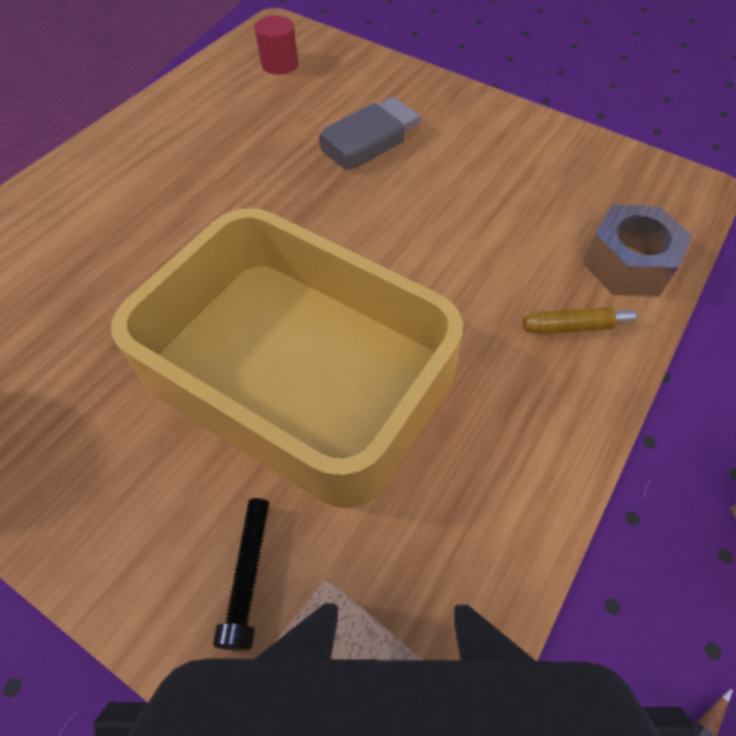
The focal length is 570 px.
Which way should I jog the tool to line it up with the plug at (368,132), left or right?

left

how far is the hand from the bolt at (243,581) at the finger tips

65 mm

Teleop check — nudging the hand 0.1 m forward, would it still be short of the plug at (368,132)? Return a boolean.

true

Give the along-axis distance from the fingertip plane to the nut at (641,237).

139 mm

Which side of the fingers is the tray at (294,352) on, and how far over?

44 mm to the left

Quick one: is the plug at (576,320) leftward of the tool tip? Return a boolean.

false

